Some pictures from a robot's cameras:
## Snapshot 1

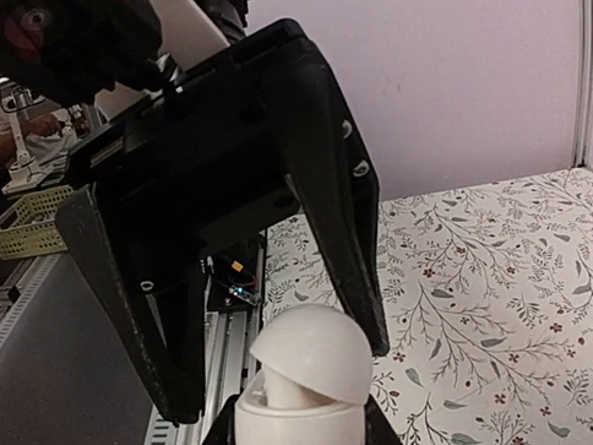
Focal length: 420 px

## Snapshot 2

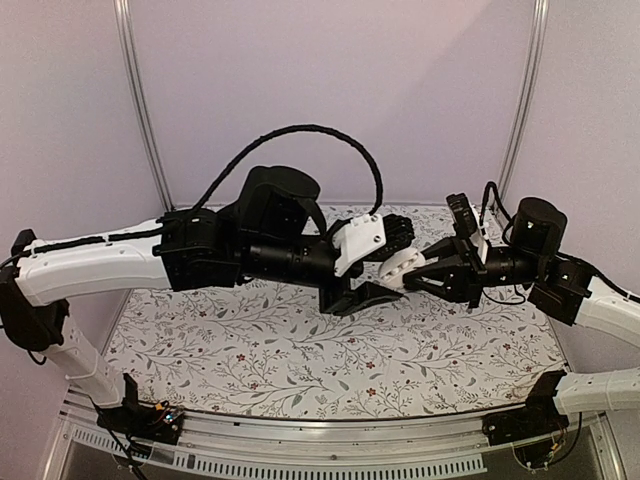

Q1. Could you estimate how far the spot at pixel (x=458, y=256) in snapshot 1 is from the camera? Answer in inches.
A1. 24.2 inches.

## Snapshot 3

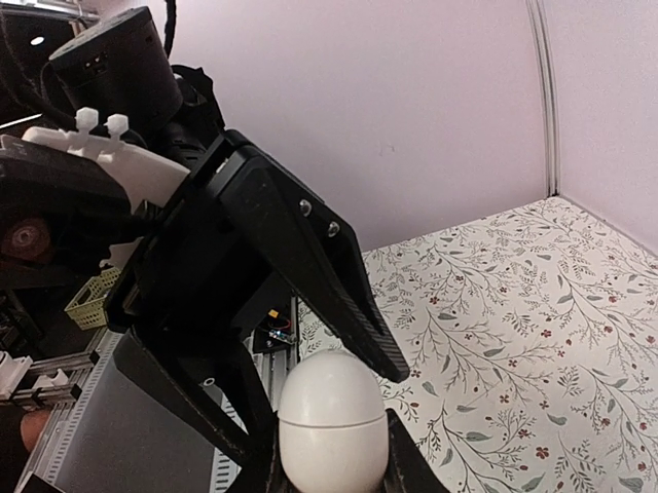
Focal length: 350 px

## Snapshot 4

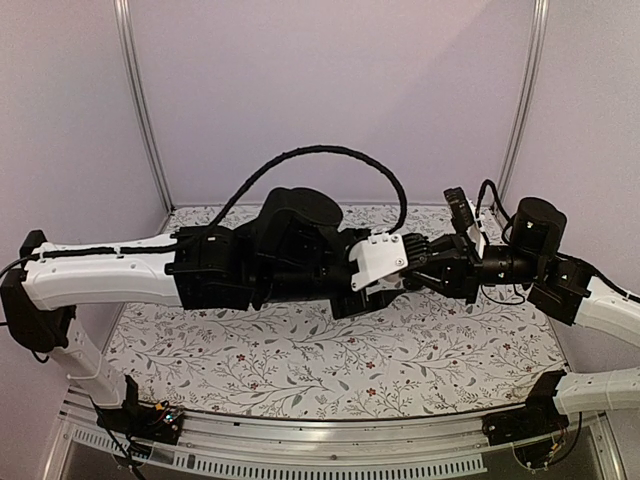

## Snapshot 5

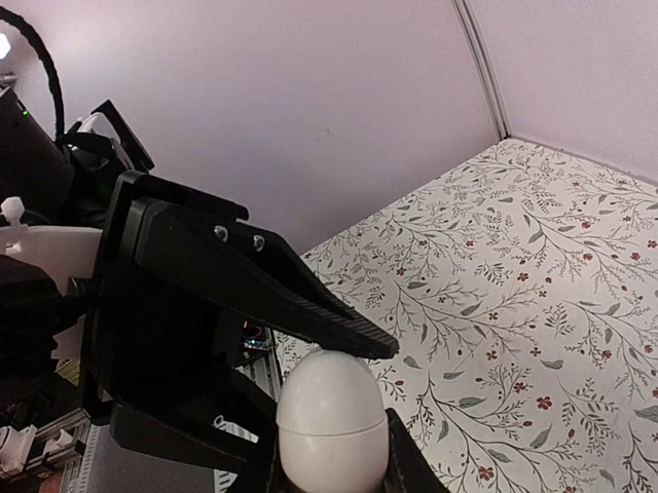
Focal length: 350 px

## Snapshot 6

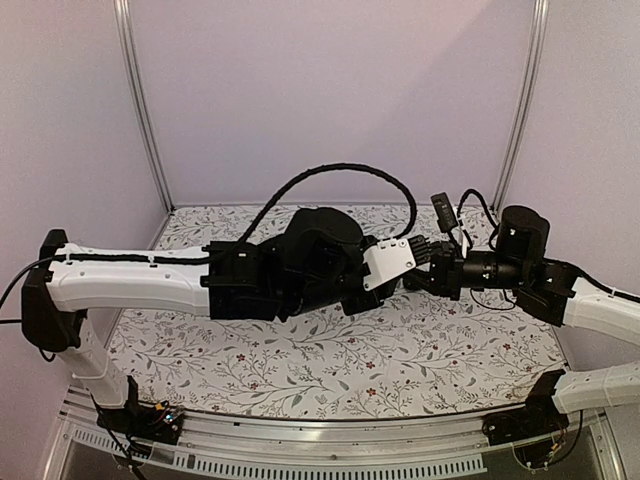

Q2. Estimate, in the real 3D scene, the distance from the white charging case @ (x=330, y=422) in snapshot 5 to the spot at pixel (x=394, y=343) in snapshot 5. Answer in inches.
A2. 1.5 inches.

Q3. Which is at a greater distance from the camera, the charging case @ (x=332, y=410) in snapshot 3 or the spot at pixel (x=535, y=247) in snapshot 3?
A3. The spot at pixel (x=535, y=247) in snapshot 3.

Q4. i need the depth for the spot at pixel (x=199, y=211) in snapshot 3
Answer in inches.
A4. 4.6 inches.

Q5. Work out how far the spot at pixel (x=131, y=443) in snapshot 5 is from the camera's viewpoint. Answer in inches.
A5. 3.7 inches.

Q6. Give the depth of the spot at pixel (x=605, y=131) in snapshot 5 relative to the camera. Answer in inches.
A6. 19.9 inches.

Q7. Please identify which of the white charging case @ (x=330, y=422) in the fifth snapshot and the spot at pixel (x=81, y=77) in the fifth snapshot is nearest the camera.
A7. The white charging case @ (x=330, y=422) in the fifth snapshot.

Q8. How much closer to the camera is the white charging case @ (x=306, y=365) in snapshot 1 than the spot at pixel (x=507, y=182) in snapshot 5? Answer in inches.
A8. 22.8 inches.

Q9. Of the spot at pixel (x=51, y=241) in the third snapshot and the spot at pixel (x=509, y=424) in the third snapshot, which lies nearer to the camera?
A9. The spot at pixel (x=51, y=241) in the third snapshot.

